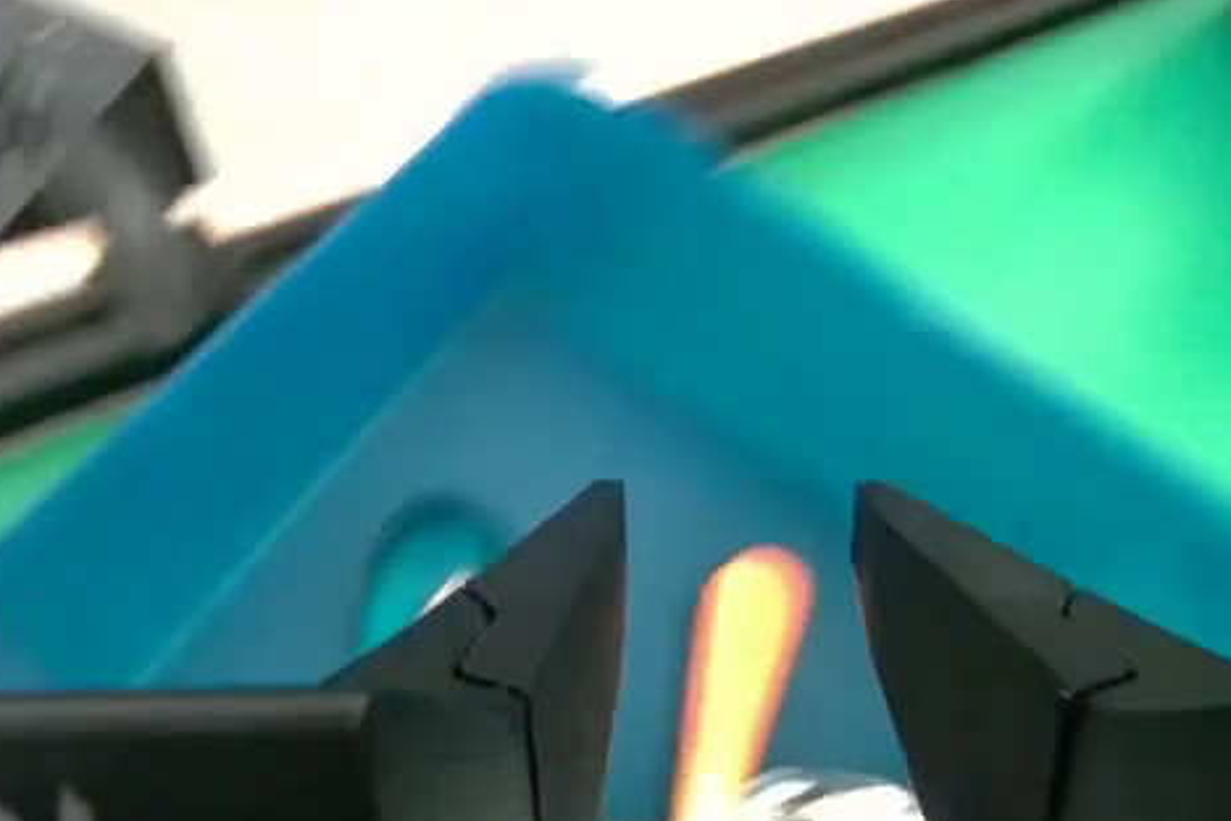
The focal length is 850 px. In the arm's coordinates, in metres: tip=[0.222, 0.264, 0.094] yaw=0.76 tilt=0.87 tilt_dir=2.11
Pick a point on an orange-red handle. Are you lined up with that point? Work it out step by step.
Orange-red handle: at (740, 640)
Going straight down, the gripper lands at: (609, 645)
Offset right in the image ≈ 0.028 m
Offset up in the image ≈ 0.001 m
Image right, in the arm's axes = (cos(yaw), sin(yaw)) = (cos(0.76), sin(0.76)) = (0.725, 0.689)
Image up, in the arm's axes = (-sin(yaw), cos(yaw)) = (-0.689, 0.725)
Move = offset right · image right + offset up · image up = 0.028 · (0.725, 0.689) + 0.001 · (-0.689, 0.725) = (0.020, 0.020) m
Target = tip + move = (0.222, 0.264) + (0.020, 0.020) = (0.242, 0.284) m
Length of the move = √(0.020² + 0.020²) = 0.028 m
Lined up (within 0.02 m)? 0.028 ≥ 0.02, so no
